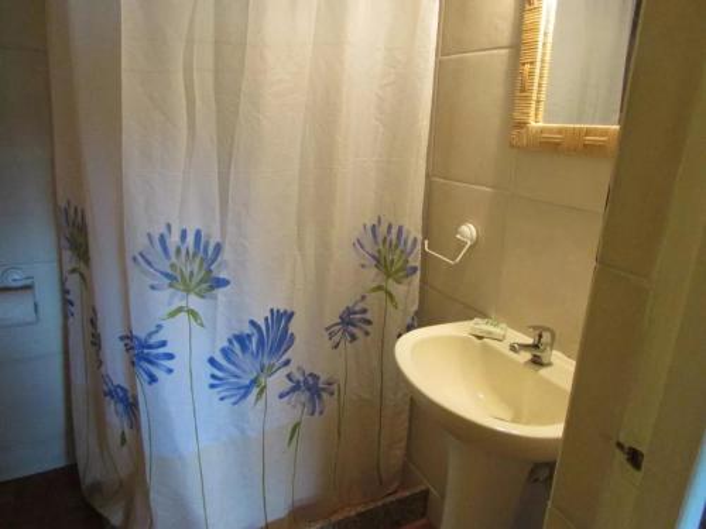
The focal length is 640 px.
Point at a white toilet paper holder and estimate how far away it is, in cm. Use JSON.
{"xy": [461, 236], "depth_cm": 127.3}
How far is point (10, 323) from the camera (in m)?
1.499
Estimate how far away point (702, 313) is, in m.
0.562
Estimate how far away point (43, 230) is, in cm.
148.6
